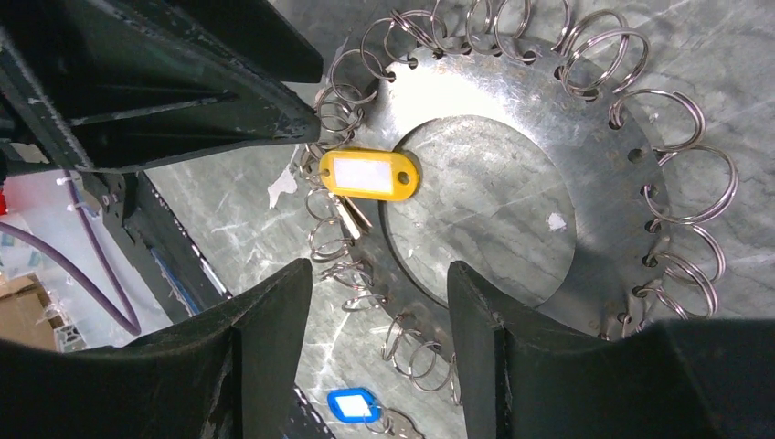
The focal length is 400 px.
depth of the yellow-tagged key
17.5 cm

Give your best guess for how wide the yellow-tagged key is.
2.2 cm

